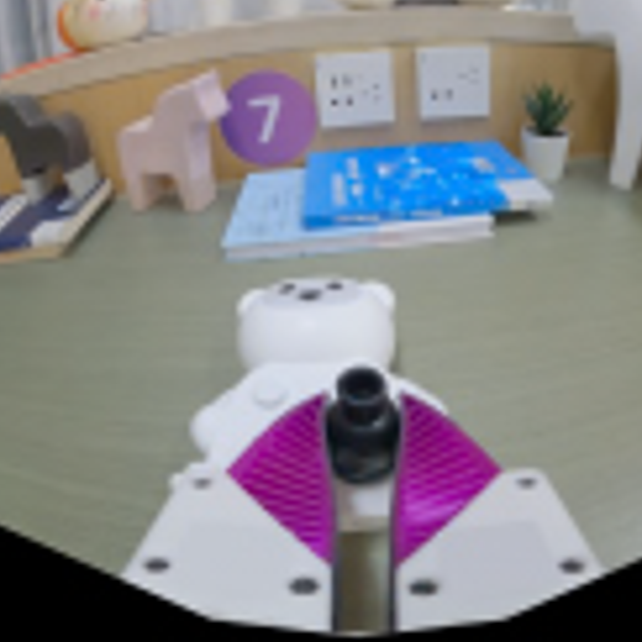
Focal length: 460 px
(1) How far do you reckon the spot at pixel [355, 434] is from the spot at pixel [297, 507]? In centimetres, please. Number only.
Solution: 5.1
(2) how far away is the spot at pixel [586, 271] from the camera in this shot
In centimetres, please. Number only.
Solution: 33.5
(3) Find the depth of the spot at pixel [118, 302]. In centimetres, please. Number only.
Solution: 37.4
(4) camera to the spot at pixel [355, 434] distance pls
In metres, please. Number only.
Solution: 0.148
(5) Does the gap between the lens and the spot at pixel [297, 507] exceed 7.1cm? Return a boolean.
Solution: True
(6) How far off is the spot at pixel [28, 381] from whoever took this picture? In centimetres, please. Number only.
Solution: 30.0
